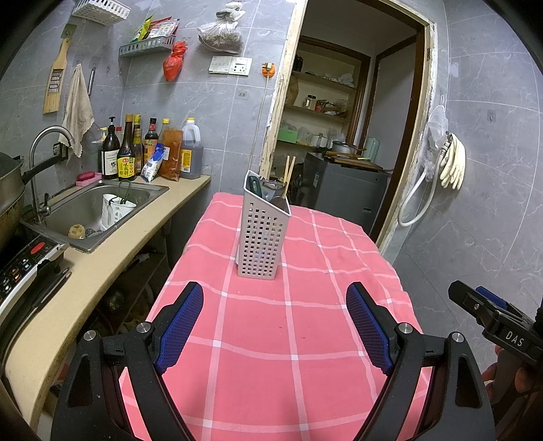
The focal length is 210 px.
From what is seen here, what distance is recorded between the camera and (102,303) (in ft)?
1.64

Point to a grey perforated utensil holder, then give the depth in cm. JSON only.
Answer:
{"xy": [263, 233], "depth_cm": 32.6}

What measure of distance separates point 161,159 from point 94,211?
34.5cm

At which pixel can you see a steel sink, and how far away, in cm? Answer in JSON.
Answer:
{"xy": [97, 203], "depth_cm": 58.1}

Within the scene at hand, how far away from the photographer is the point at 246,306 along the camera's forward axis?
305 millimetres

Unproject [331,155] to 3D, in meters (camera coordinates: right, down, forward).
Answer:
(0.401, -0.502, 1.330)

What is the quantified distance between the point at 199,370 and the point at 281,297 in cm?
18.7

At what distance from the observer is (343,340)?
0.903 feet

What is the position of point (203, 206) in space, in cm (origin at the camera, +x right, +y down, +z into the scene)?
(-32.5, -10.7, 93.4)

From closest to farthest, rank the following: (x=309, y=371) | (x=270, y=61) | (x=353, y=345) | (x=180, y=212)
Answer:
1. (x=309, y=371)
2. (x=353, y=345)
3. (x=270, y=61)
4. (x=180, y=212)

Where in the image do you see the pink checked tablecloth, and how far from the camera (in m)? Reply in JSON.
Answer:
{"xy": [305, 322], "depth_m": 0.301}

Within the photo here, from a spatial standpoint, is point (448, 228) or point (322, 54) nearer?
point (448, 228)

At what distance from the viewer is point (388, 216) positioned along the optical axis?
1006mm

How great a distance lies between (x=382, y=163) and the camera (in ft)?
4.56

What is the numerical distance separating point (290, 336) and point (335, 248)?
30.2 centimetres

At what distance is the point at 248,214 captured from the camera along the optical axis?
0.31m

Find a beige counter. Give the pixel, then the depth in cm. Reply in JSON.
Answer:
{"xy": [112, 250], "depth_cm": 32.3}

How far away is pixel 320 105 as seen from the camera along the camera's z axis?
1833mm

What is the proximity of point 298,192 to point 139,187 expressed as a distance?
131.8cm

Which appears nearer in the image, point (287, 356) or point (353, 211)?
point (287, 356)

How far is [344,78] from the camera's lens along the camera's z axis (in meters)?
1.62
